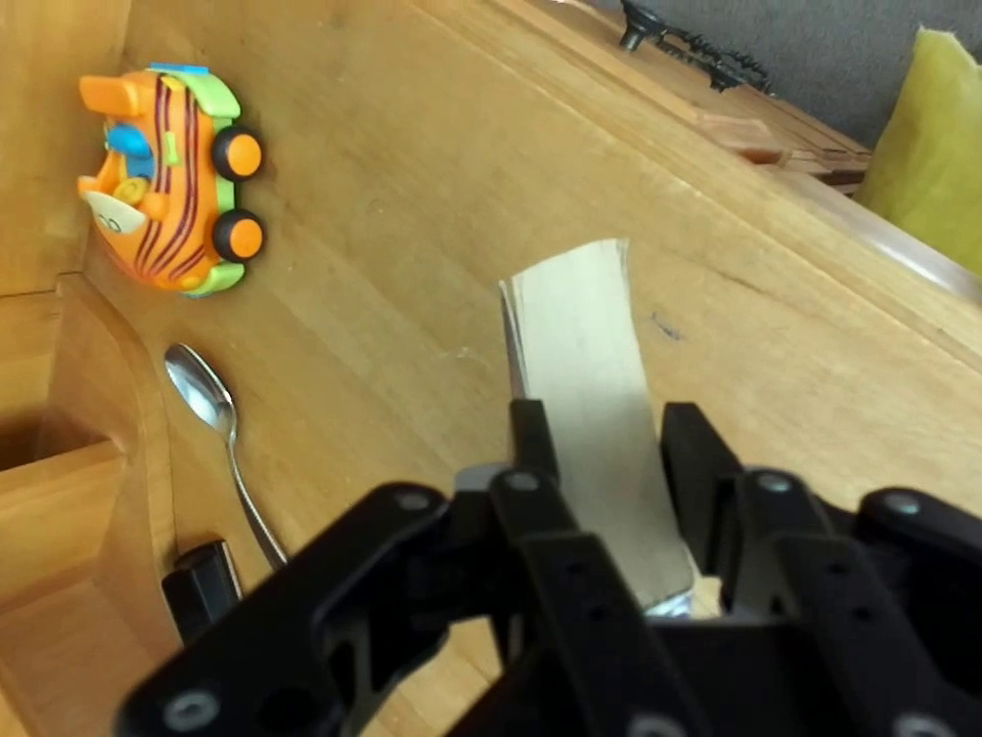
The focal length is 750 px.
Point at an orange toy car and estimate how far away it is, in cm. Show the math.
Location: (183, 239)
Endpoints: (168, 64), (171, 289)
Span in the image = sqrt((171 - 168)**2 + (289 - 64)**2) = 225 px
Actual span ~ 11.5 cm
Depth = focal length * actual span / span in the image = 750 * 11.5 / 225 = 38.3 cm
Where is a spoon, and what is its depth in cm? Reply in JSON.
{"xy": [192, 375], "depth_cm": 46.0}
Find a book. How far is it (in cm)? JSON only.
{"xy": [569, 329], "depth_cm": 18.4}
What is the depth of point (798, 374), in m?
0.267
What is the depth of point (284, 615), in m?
0.094
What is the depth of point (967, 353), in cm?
23.9
